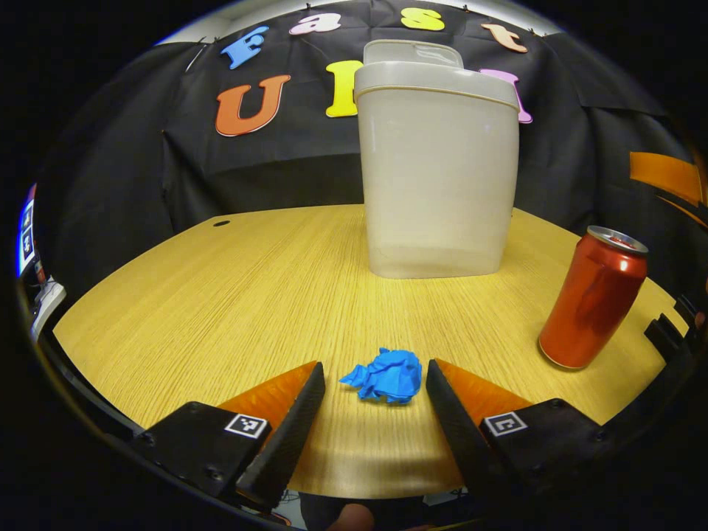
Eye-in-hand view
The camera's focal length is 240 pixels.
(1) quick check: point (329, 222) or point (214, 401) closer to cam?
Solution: point (214, 401)
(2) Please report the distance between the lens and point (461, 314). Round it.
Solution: approx. 8 inches
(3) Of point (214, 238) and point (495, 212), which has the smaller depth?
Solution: point (495, 212)
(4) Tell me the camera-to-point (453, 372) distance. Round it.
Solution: approx. 5 inches
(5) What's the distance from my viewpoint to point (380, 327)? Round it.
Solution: approx. 8 inches
